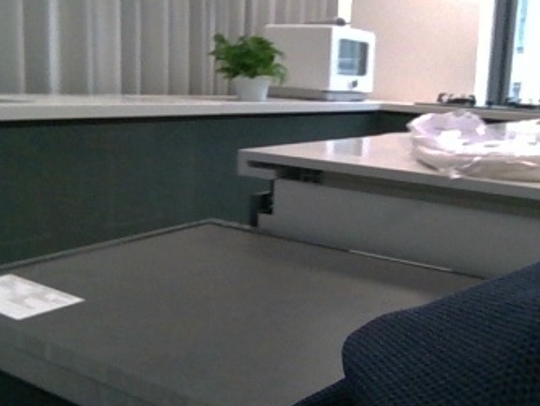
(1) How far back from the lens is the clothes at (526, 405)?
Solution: about 66 mm
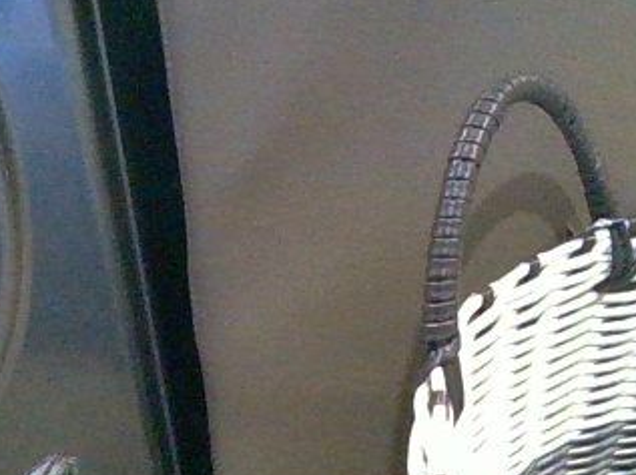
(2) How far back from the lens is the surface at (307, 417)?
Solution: about 472 mm
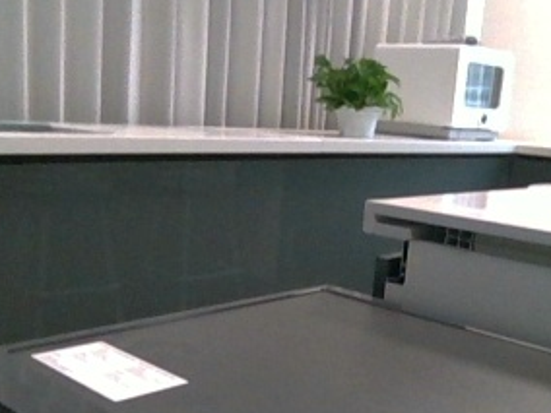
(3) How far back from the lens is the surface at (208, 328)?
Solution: about 805 mm
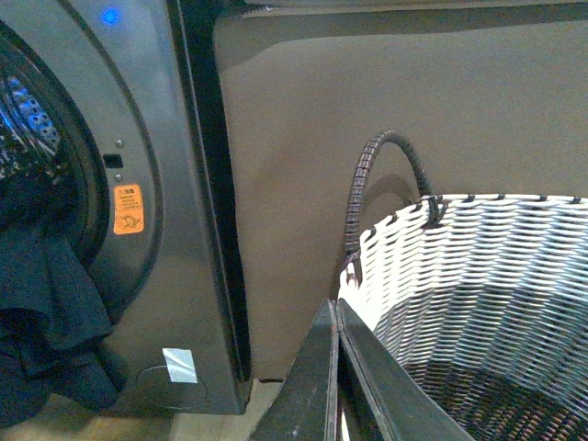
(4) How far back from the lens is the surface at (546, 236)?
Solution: about 399 mm
